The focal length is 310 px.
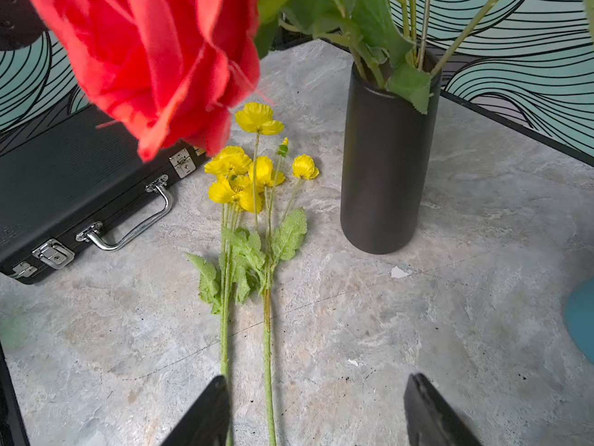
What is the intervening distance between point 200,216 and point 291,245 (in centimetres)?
15.3

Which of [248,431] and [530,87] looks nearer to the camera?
[248,431]

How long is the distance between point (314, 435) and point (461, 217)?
30.7 cm

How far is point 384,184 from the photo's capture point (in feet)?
0.975

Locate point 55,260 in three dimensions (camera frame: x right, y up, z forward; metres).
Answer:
(-0.314, -0.046, 0.417)

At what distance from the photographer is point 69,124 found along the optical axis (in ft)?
1.650

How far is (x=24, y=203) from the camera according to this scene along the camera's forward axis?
0.421 meters

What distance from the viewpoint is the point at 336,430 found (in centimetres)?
29.9

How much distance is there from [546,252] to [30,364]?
63.0 cm

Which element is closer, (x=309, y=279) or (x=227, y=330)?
(x=227, y=330)

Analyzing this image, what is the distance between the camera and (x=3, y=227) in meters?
0.403

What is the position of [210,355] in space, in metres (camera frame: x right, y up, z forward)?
(-0.096, -0.138, 0.351)

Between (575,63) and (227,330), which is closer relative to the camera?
(227,330)

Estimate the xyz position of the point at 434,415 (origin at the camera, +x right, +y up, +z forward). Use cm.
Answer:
(3.4, -4.4, 7.5)

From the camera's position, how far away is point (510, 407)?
0.951ft

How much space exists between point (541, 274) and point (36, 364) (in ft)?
1.971

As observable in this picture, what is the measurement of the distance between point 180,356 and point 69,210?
0.229m

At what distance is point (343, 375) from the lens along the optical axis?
1.062 ft

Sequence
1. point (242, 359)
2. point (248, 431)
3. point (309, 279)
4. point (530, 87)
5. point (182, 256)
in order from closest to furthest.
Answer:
point (248, 431) < point (242, 359) < point (309, 279) < point (182, 256) < point (530, 87)

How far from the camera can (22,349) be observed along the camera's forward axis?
38.3 centimetres

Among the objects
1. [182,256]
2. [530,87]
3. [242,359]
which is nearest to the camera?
[242,359]

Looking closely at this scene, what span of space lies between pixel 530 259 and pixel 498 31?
330 millimetres

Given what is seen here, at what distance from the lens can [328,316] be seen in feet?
1.176
